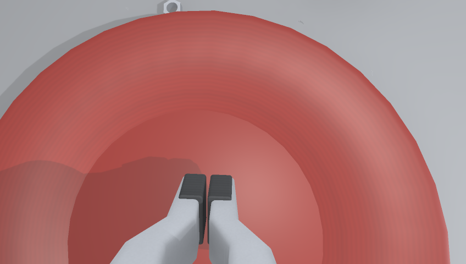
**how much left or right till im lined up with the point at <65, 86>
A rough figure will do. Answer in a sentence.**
Centering the tool tip on the point at <65, 86> calls for a sideways translation of 8 cm left.

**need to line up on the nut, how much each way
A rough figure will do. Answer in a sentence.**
The sideways and vertical offset from the gripper's axis to the nut is 3 cm left and 8 cm up.

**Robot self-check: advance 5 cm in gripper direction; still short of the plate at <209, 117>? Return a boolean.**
false

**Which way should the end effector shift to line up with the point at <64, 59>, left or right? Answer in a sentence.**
Aligning the TCP with the point at <64, 59> requires a shift to the left.

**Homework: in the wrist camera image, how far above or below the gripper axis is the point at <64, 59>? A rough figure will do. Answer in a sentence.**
The up/down offset of the point at <64, 59> from the tool axis, in the gripper frame, is 5 cm up.

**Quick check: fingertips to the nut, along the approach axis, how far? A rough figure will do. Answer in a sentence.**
In the gripper's forward direction, the gap from the tips to the nut measures 8 cm.

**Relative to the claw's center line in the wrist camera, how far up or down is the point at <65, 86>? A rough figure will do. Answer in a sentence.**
The up/down move of the end effector in its own frame that lines it up with the point at <65, 86> is 4 cm up.

